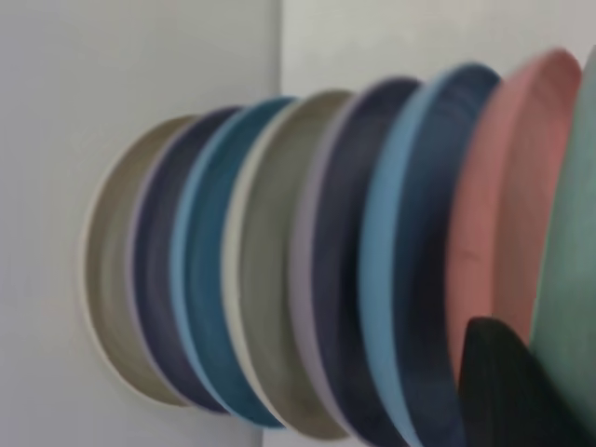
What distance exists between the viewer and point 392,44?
0.404m

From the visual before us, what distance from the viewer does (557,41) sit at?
0.333 meters

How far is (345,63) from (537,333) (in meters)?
0.351

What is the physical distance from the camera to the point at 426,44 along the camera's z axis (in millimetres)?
386

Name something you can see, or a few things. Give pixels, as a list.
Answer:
- pink plate (507, 186)
- green plate (574, 278)

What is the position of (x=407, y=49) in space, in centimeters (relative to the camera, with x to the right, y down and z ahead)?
(7.1, -12.5, 39.6)

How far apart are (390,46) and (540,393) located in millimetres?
346

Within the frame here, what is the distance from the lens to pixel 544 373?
105mm

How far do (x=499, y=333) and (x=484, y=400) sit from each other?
18mm

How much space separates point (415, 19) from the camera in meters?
0.392

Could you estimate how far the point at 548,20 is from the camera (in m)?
0.337

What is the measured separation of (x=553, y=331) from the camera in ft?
0.345

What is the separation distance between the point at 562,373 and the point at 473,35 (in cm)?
30.9

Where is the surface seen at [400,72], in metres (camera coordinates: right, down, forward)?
(0.067, -0.111, 0.401)

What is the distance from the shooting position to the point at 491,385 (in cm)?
10.1
